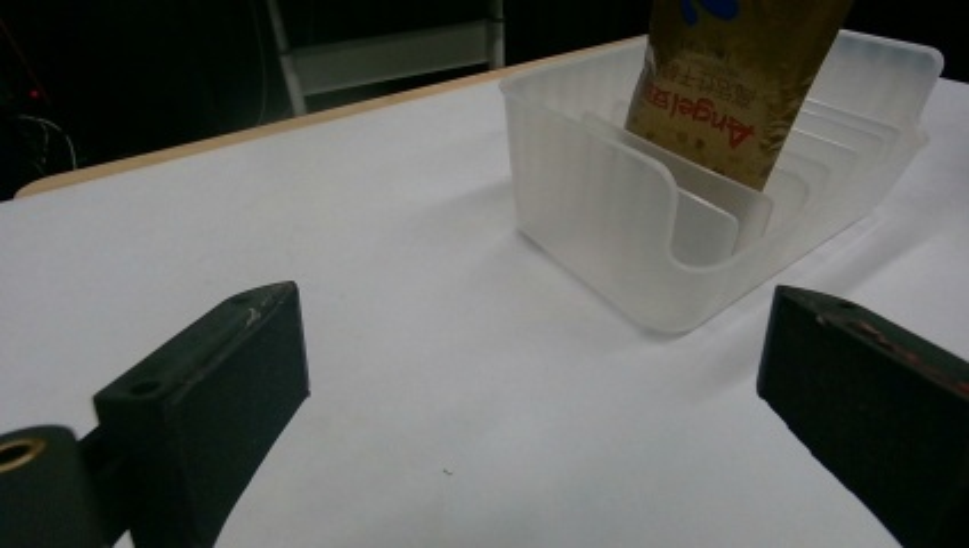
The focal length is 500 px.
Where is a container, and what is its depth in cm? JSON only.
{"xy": [620, 236], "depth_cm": 22.8}
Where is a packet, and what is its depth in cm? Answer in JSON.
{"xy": [739, 51], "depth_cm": 21.8}
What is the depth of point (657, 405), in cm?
21.6
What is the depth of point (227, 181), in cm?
36.9
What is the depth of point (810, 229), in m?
0.261
